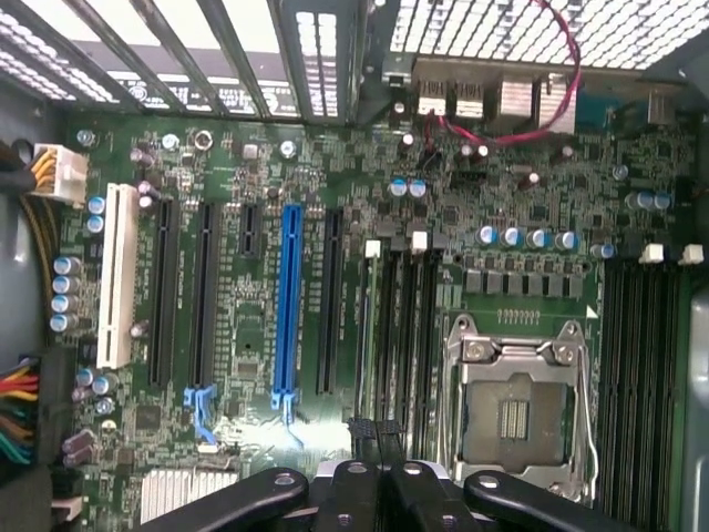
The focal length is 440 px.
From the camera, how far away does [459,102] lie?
0.208 metres

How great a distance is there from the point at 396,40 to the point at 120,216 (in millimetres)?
147

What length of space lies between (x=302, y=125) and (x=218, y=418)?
0.154 meters

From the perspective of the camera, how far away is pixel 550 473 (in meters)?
0.218

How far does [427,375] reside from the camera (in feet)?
0.721

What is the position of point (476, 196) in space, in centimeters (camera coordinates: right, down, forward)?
(6.3, -3.8, 22.4)

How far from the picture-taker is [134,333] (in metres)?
0.205

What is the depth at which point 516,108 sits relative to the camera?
0.644 feet

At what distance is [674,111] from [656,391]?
0.140 metres

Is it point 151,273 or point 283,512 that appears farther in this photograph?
point 151,273

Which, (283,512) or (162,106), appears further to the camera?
(162,106)

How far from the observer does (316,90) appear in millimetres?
180

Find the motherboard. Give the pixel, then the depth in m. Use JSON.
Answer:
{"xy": [256, 323], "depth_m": 0.219}

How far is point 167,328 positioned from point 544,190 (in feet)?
0.669

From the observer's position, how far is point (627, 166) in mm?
227

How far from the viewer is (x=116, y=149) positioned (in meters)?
0.218

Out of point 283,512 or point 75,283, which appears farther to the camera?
point 75,283

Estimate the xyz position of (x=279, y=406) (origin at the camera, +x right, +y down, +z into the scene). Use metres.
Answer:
(-0.036, 0.065, 0.210)

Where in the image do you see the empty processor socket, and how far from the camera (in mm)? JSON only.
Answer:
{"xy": [516, 410], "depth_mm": 220}
